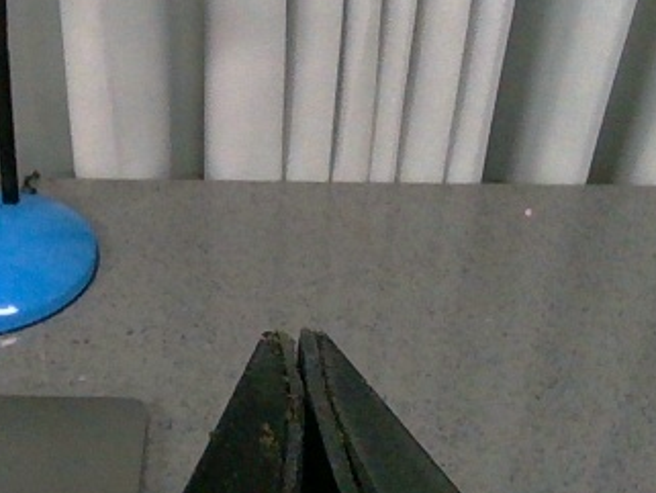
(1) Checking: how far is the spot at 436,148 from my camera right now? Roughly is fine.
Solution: The depth is 63 centimeters.
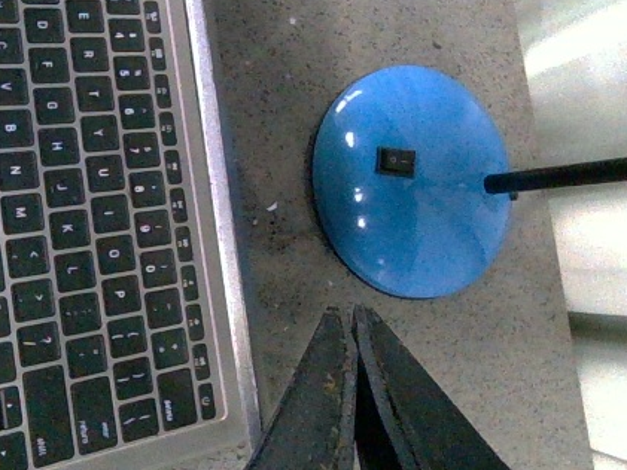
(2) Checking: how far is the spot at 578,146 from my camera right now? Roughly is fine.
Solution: The depth is 41 centimeters.
